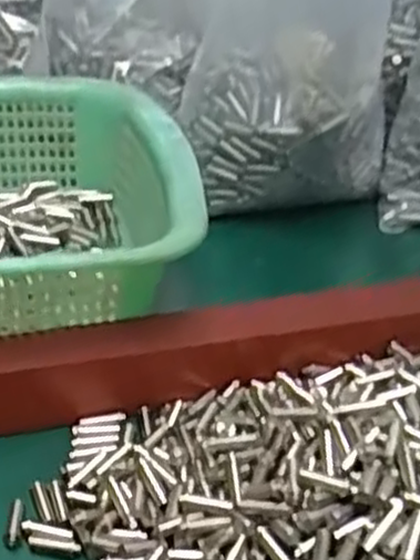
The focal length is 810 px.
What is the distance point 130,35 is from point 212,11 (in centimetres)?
6.0

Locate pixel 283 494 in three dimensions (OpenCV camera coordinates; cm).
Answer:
(2.8, 8.1, 29.9)

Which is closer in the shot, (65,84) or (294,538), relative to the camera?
(294,538)

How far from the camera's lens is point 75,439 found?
353mm

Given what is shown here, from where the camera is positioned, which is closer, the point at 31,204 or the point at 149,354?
the point at 149,354

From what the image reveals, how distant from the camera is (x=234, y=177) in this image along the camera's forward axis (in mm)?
515

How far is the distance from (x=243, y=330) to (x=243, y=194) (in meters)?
0.165

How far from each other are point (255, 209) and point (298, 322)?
162mm

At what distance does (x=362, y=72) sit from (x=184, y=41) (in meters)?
0.137

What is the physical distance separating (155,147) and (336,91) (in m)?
0.120

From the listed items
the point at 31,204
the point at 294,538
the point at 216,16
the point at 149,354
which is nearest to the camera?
the point at 294,538

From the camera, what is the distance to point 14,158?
0.523 meters

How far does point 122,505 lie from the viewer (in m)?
0.315

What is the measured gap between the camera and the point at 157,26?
0.575m

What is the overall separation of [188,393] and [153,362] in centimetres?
2.8

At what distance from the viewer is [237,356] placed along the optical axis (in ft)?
1.232

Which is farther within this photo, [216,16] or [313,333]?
[216,16]

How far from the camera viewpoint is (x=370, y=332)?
0.396 meters

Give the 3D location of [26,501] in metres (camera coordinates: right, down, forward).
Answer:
(-0.076, 0.092, 0.321)

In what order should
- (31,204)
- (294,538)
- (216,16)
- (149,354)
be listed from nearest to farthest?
(294,538) < (149,354) < (31,204) < (216,16)

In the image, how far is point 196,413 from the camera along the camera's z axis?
0.364 m

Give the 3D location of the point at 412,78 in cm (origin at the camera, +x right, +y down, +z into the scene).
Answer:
(12.8, -12.6, 54.2)

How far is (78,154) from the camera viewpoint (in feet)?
1.722
